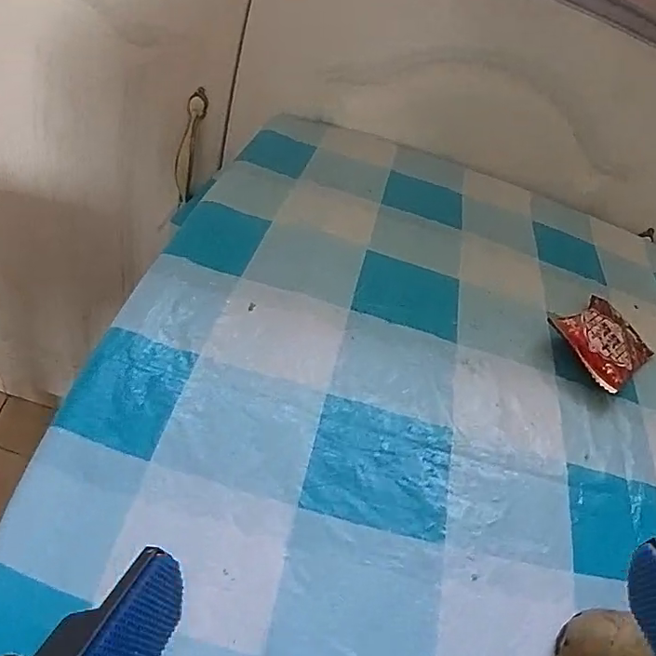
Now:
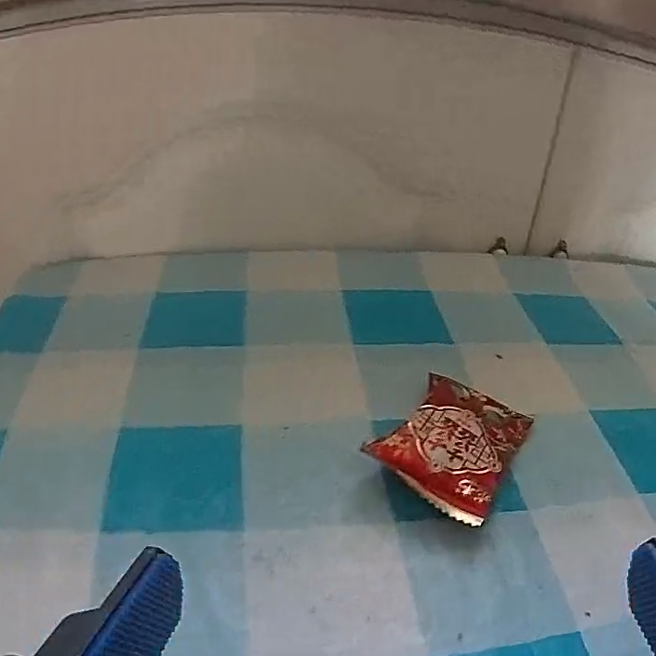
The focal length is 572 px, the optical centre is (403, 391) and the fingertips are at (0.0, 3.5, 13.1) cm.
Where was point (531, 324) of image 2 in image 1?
out of view
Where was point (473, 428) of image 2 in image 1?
[619, 336]
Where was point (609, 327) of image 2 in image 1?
out of view
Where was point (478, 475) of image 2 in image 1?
[618, 365]
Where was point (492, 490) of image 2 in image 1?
[623, 379]
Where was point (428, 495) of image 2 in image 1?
[585, 362]
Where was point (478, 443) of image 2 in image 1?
[621, 346]
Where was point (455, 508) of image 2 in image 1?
[600, 377]
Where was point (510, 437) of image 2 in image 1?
[638, 356]
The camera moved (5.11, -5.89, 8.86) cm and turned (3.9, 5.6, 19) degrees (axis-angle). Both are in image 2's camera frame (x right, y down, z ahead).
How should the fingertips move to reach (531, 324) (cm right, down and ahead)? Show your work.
Match in image 1: out of view, so can't triangulate
Estimated depth ≈ 33.7 cm
Right of the camera ≈ 7.8 cm
Down from the camera ≈ -4.1 cm
Offset = (right, down, depth) − fingertips = (7.8, -4.1, 33.7) − (0.0, 3.5, 13.1) = (7.8, -7.6, 20.6) cm
Between the fingers? no
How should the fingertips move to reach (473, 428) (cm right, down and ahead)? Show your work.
Match in image 1: (619, 336)
Lens distortion: too large to triangulate
Estimated depth ≈ 23.3 cm
Right of the camera = (x − centre x) × depth ÷ focal length = (473 − 403) × 23.3 ÷ 572 = 2.9 cm
Down from the camera = (y − centre y) × depth ÷ focal length = (428 − 391) × 23.3 ÷ 572 = 1.5 cm
Offset = (right, down, depth) − fingertips = (2.9, 1.5, 23.3) − (0.0, 3.5, 13.1) = (2.9, -2.0, 10.2) cm
Between the fingers? no
